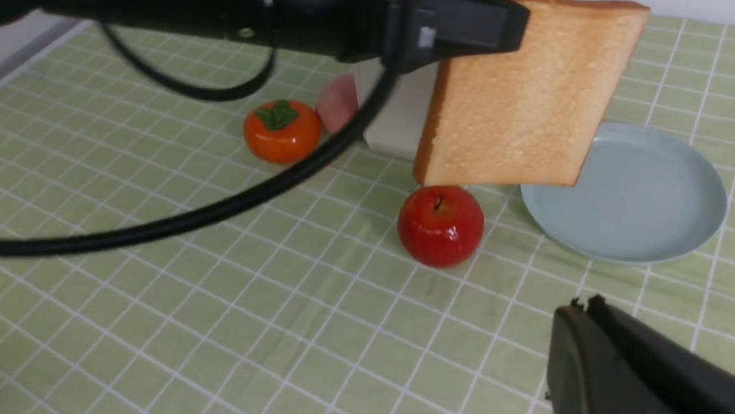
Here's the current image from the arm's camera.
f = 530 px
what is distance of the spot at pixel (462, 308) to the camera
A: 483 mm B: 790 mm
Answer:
A
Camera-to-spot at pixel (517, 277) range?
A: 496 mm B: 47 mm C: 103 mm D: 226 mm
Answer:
A
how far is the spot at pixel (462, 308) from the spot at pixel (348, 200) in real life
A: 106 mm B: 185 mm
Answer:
B
